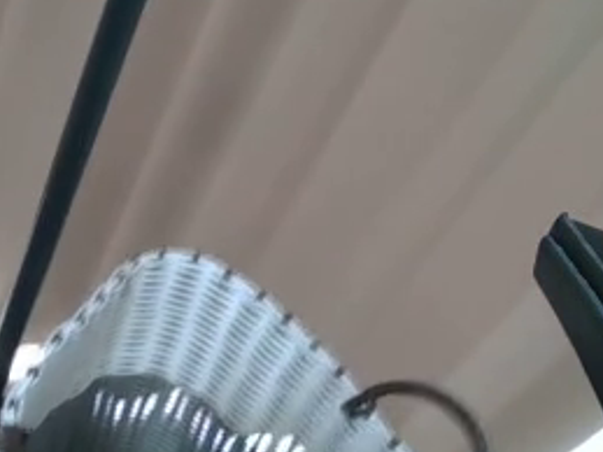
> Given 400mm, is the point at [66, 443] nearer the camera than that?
No.
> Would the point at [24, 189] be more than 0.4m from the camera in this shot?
Yes.
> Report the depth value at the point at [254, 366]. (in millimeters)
659mm.
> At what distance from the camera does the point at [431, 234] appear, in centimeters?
93.0cm.
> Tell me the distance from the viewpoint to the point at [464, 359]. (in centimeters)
104.2cm.
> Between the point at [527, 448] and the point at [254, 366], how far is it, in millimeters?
544mm.
